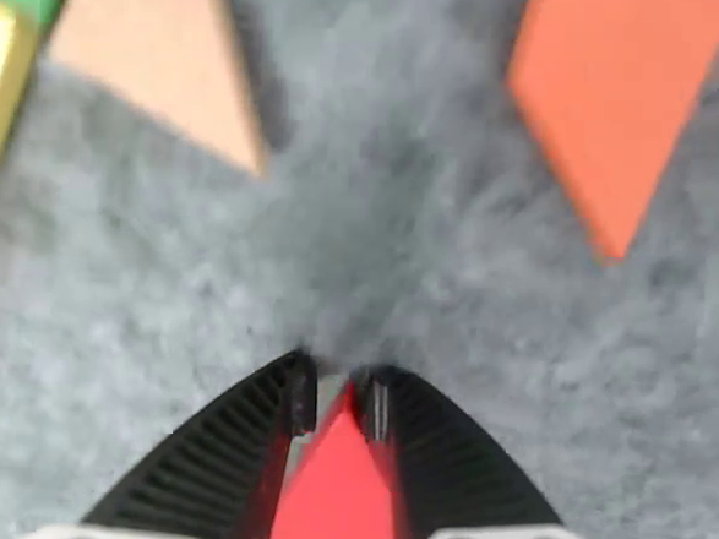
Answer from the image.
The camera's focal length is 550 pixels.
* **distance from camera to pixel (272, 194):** 101 millimeters
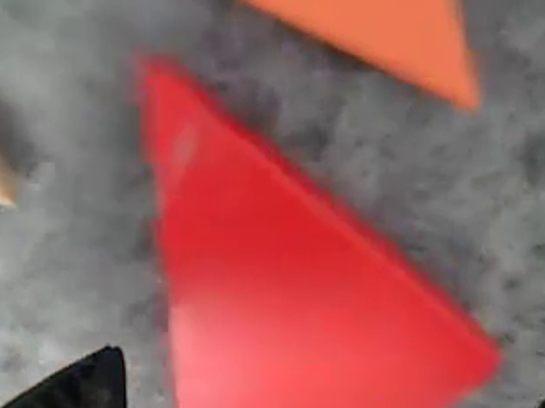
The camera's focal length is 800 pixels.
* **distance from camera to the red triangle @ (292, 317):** 116 millimeters
